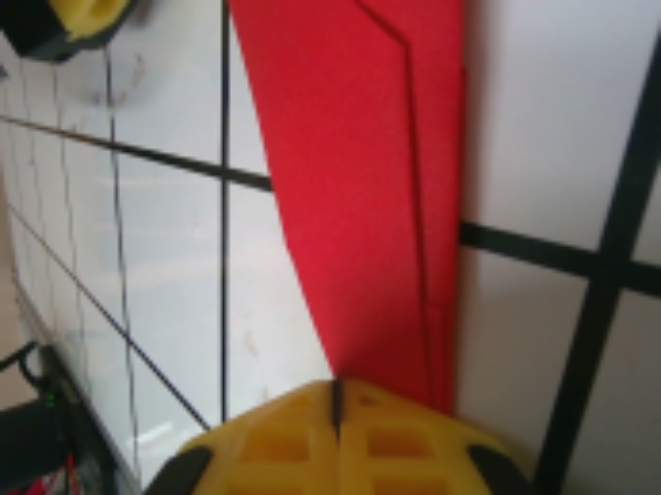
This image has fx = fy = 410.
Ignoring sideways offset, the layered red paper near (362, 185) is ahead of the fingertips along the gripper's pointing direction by 7 mm.
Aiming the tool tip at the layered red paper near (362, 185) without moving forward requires 4 mm right and 49 mm up.
